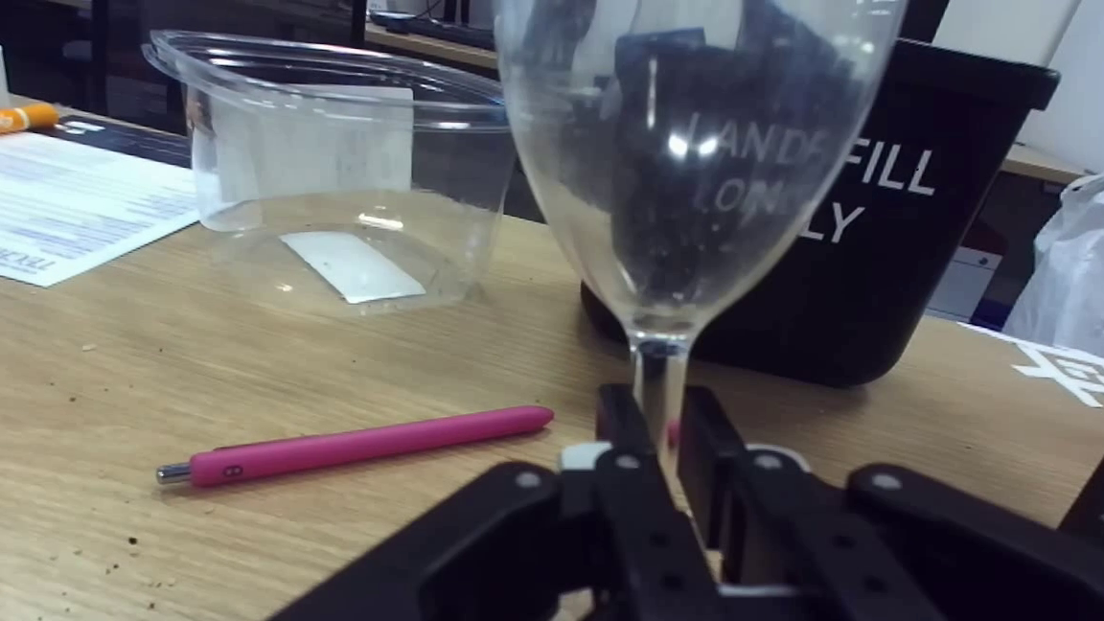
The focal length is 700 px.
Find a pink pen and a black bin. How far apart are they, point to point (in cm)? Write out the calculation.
Pink pen: at (234, 463), depth: about 23.0 cm
Black bin: at (817, 327), depth: about 36.0 cm
Offset in the image plane: about 24.8 cm
Depth offset = 36.0 - 23.0 = 13.0 cm
Total distance = sqrt(offset in the image plane^2 + depth offset^2) = sqrt(24.8^2 + 13.0^2) = 28.0 cm
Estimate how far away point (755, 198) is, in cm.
13.3
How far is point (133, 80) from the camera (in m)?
1.52
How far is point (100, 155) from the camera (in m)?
0.52
